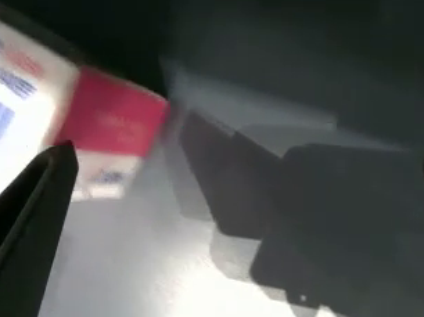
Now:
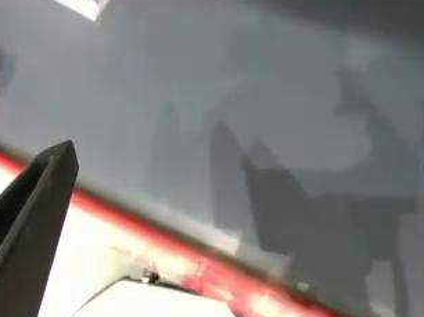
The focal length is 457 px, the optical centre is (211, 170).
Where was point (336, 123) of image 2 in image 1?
out of view
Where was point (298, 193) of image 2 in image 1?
out of view
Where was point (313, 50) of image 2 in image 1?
out of view
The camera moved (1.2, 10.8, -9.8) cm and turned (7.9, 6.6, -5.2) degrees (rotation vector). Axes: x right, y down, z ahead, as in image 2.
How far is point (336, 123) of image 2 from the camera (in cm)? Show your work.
Match in image 1: out of view, so can't triangulate
Depth ~ 22.8 cm
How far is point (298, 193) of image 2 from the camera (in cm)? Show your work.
Match in image 1: out of view, so can't triangulate
Depth ~ 22.5 cm
